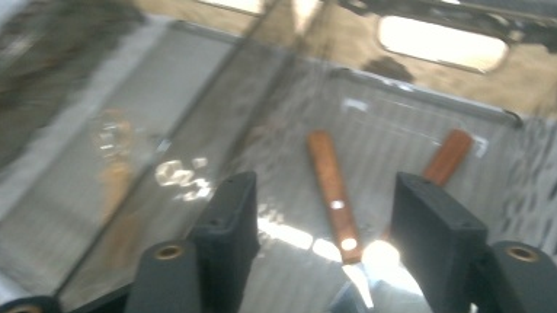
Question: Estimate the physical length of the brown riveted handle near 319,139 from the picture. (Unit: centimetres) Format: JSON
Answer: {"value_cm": 9.6}

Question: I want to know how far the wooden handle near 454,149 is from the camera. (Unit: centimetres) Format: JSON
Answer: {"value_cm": 21.5}

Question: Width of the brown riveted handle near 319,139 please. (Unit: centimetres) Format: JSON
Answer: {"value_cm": 1.6}

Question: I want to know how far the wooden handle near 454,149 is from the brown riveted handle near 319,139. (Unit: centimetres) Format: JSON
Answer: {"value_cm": 9.3}

